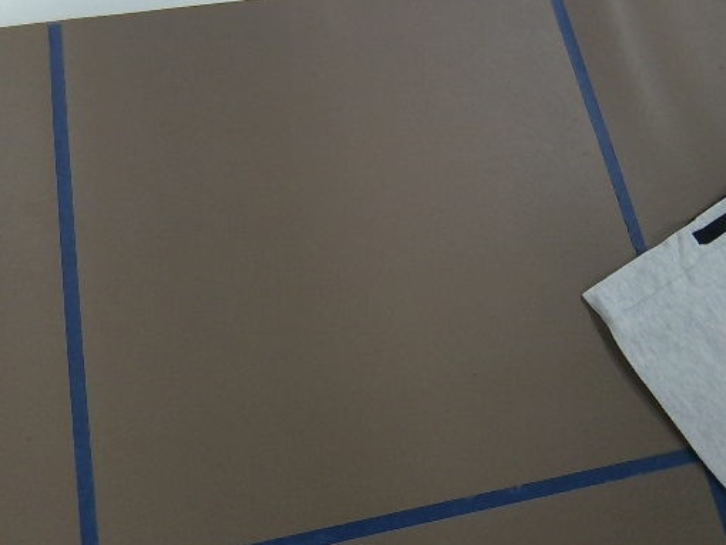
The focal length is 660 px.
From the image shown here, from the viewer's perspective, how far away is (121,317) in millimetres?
444

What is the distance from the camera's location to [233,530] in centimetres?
41.3

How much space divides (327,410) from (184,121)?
0.23 meters

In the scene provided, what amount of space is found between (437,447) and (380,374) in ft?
0.20

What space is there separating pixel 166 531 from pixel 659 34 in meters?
0.53

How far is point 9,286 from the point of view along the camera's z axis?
0.44m

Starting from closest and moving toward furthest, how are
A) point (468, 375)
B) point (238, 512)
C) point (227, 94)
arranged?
point (238, 512) → point (468, 375) → point (227, 94)

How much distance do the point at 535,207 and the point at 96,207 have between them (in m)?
0.32

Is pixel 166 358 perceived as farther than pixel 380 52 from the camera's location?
No

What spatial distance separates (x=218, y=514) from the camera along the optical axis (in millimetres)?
415

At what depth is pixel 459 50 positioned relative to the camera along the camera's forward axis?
0.52m

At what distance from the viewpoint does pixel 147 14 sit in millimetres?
509

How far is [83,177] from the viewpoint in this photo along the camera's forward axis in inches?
18.46

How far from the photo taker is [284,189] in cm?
47.8

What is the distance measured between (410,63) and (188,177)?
0.631 feet

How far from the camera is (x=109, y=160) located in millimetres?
474

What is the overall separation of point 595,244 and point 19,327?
0.40 meters

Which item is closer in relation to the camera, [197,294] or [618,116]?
[197,294]

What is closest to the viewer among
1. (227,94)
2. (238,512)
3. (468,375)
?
(238,512)

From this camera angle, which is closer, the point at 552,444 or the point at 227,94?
the point at 552,444

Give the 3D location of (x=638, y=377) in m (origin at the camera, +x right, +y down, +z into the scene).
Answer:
(0.190, 0.072, 0.461)

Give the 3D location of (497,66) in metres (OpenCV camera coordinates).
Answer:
(0.106, -0.163, 0.521)

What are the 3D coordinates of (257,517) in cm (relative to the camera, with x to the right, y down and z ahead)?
(-6.5, 15.2, 41.6)
